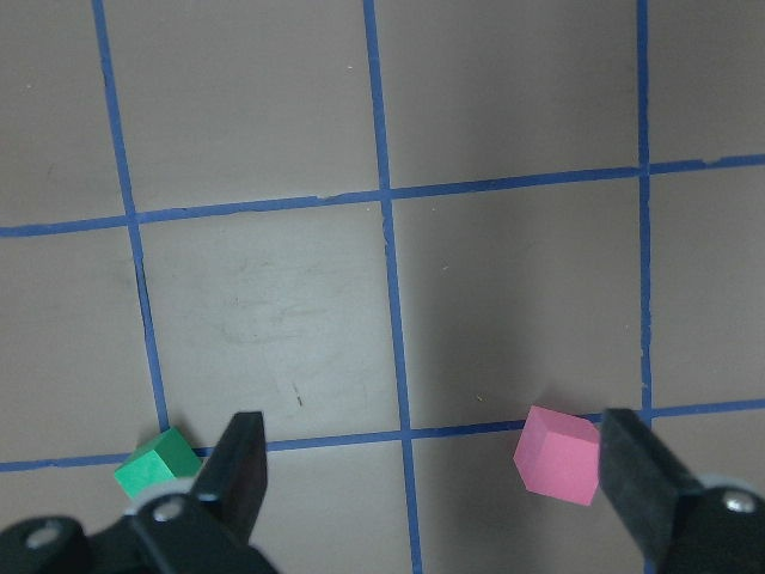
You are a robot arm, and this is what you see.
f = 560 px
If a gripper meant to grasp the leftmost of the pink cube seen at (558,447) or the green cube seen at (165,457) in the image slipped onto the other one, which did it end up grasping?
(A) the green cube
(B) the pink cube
(B)
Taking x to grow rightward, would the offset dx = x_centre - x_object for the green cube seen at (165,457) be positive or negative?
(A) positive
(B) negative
(A)
